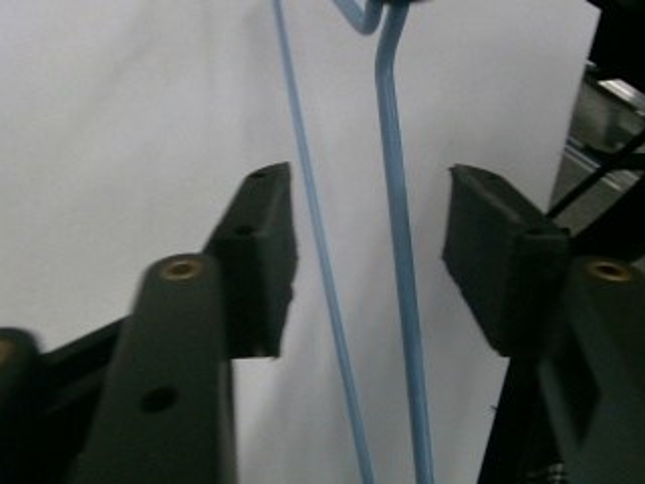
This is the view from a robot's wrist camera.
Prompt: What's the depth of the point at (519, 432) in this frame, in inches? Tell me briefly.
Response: The point at (519, 432) sits 8.9 inches from the camera.

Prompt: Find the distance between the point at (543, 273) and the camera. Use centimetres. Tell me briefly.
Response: The camera sees the point at (543, 273) at a depth of 8.3 centimetres.

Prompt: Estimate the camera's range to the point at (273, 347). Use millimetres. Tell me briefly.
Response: From the lens, the point at (273, 347) is about 91 millimetres away.

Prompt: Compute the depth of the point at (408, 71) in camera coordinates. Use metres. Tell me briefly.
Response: The estimated depth of the point at (408, 71) from the camera is 0.305 metres.

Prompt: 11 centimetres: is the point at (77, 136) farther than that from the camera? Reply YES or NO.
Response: YES

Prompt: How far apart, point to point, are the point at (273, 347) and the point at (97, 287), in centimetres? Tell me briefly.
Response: Straight-line distance, the point at (273, 347) to the point at (97, 287): 13.9 centimetres.

